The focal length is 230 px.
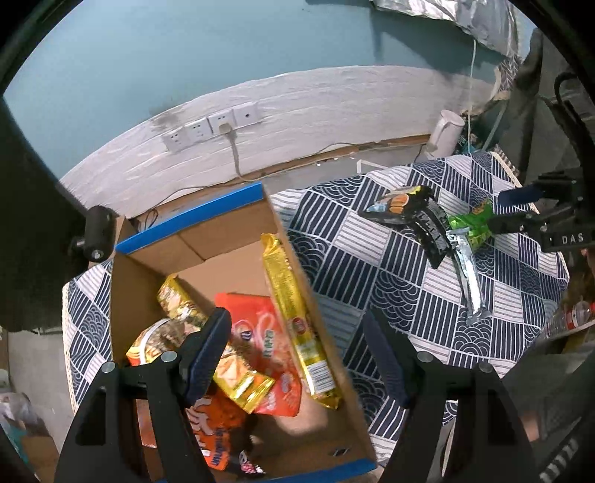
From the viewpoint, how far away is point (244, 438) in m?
0.16

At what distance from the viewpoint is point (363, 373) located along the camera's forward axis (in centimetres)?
23.4

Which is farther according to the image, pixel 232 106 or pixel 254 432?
pixel 232 106

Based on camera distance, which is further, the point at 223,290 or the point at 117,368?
the point at 223,290

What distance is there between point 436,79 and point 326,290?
102.7 cm

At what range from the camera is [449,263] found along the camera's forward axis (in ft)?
1.02

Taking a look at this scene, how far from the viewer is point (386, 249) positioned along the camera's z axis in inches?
12.61

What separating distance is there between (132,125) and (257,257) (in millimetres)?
659

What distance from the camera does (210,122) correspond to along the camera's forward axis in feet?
2.09

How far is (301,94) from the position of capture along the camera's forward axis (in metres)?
0.64

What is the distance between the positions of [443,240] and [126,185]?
1.01m

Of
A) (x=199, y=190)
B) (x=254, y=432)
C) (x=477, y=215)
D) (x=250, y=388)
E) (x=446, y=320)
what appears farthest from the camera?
(x=199, y=190)

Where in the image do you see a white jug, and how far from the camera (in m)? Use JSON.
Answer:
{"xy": [444, 134], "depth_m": 0.735}

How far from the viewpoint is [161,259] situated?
294mm

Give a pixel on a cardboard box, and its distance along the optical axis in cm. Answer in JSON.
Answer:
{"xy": [156, 297], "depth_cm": 30.0}

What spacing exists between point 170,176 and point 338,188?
0.71 meters

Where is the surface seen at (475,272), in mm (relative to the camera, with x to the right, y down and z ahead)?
(267, 33, 262)

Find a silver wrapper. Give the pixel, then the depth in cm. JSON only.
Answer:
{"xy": [468, 275], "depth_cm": 26.6}

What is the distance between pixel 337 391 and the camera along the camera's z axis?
0.660ft

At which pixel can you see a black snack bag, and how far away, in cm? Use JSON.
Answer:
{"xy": [413, 211], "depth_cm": 28.5}

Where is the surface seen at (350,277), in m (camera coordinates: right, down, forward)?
(0.071, 0.036, 0.292)

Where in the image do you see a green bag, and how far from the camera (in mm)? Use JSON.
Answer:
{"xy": [472, 222], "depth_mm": 292}

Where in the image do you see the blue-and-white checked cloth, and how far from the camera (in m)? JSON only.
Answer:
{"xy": [372, 260], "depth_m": 0.310}
